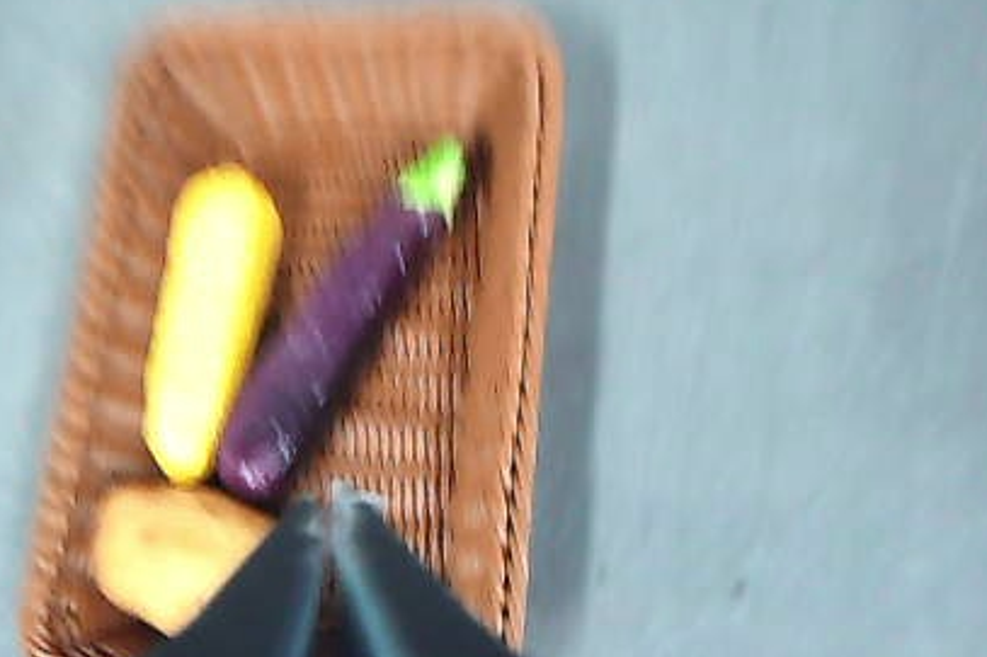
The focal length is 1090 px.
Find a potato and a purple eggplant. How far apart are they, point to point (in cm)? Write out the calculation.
Potato: pixel (166, 556), depth: about 41.3 cm
Purple eggplant: pixel (335, 328), depth: about 44.7 cm
Gap across the image: about 10.7 cm
Depth gap = 44.7 - 41.3 = 3.4 cm
Total distance = sqrt(gap across the image^2 + depth gap^2) = sqrt(10.7^2 + 3.4^2) = 11.2 cm
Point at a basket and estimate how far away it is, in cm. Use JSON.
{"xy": [537, 267], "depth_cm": 42.3}
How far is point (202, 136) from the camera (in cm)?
51.4
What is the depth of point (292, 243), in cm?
50.6
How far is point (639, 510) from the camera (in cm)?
45.1
